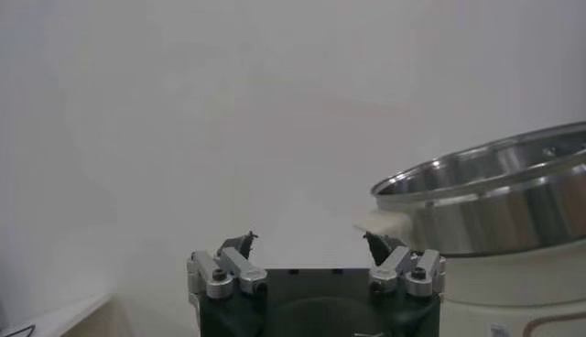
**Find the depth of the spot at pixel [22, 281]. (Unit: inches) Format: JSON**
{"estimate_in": 27.1}

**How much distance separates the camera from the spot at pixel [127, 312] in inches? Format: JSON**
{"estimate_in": 27.9}

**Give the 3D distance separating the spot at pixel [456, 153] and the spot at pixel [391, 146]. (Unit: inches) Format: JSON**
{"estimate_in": 8.0}

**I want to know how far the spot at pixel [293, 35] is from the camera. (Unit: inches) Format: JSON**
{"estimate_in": 27.3}

